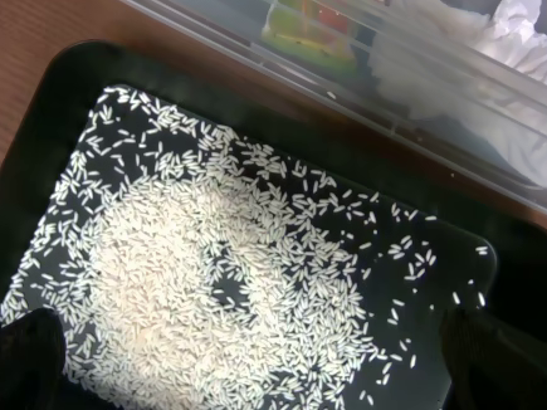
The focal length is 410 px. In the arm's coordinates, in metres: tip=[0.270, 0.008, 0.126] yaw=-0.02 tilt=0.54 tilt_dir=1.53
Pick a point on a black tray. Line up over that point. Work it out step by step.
Black tray: at (93, 66)
Where the gripper would land: (243, 265)
Gap right in the picture ≈ -0.081 m
Gap up in the picture ≈ 0.105 m
Picture right, in the arm's axes = (cos(yaw), sin(yaw)) = (cos(-0.02), sin(-0.02)) = (1.000, -0.020)
Picture up, in the arm's axes = (-sin(yaw), cos(yaw)) = (0.020, 1.000)
Move = gap right × picture right + gap up × picture up = -0.081 × (1.000, -0.020) + 0.105 × (0.020, 1.000) = (-0.079, 0.107) m
Goal = tip + move = (0.270, 0.008) + (-0.079, 0.107) = (0.191, 0.115) m
Distance to move = √((-0.079)² + 0.107²) = 0.133 m
Lined up before the move (within 0.02 m)? 0.133 ≥ 0.02, so no
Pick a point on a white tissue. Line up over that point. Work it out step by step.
White tissue: at (546, 57)
Where the gripper would land: (243, 265)
Gap right in the picture ≈ 0.149 m
Gap up in the picture ≈ 0.107 m
Picture right, in the arm's axes = (cos(yaw), sin(yaw)) = (cos(-0.02), sin(-0.02)) = (1.000, -0.020)
Picture up, in the arm's axes = (-sin(yaw), cos(yaw)) = (0.020, 1.000)
Move = gap right × picture right + gap up × picture up = 0.149 × (1.000, -0.020) + 0.107 × (0.020, 1.000) = (0.151, 0.104) m
Goal = tip + move = (0.270, 0.008) + (0.151, 0.104) = (0.421, 0.112) m
Distance to move = √(0.151² + 0.104²) = 0.183 m
Lined up before the move (within 0.02 m)? 0.183 ≥ 0.02, so no
